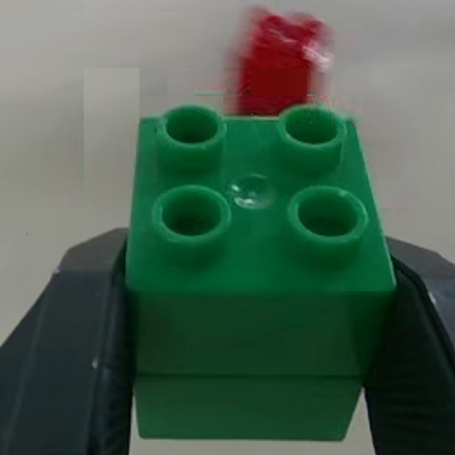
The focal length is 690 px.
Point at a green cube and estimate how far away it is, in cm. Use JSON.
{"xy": [258, 269], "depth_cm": 7.8}
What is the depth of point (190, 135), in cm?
9.5
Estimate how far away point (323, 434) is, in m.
0.097
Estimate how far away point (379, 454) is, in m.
0.082
